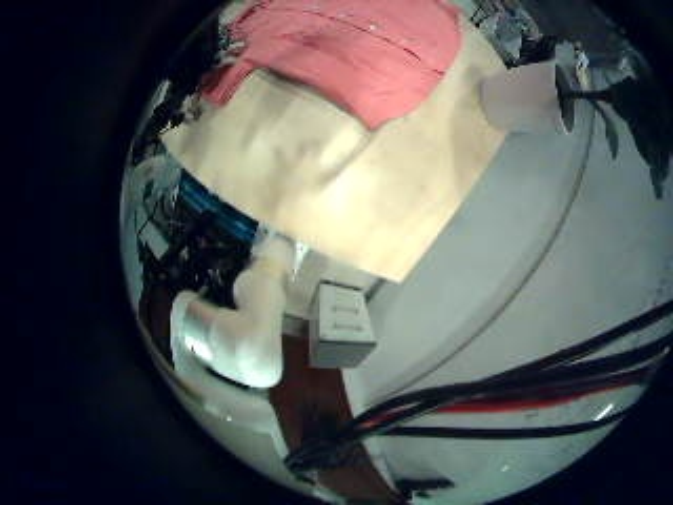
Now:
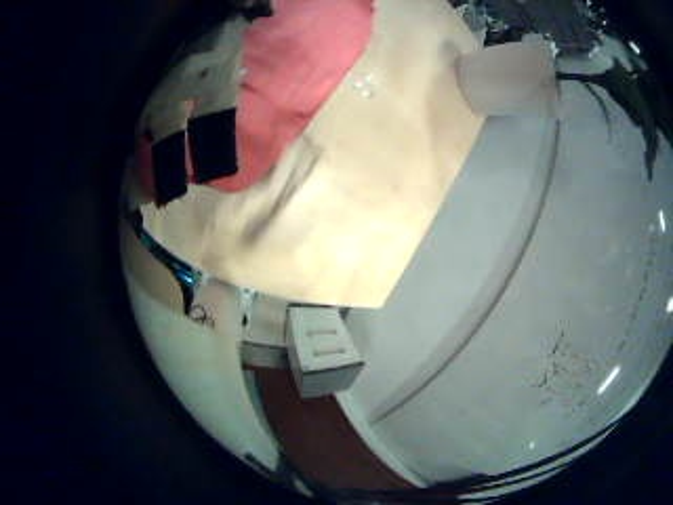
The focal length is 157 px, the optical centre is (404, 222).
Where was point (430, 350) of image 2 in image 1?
[437, 342]
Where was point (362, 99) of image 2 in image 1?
[397, 123]
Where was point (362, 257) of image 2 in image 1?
[391, 236]
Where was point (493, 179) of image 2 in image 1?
[521, 189]
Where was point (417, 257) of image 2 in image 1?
[441, 255]
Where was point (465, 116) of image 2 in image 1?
[486, 133]
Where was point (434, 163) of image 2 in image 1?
[454, 171]
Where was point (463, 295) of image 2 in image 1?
[477, 295]
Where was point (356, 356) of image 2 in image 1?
[370, 336]
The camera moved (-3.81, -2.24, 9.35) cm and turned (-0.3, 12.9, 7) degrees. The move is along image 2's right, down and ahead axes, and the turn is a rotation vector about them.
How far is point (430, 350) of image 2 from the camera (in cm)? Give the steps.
Same point in image 1: (437, 342)
Lens distortion: too large to triangulate
Estimated depth: about 65.4 cm
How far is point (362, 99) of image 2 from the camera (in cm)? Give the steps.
Same point in image 1: (397, 123)
Lens distortion: too large to triangulate
Estimated depth: about 18.8 cm
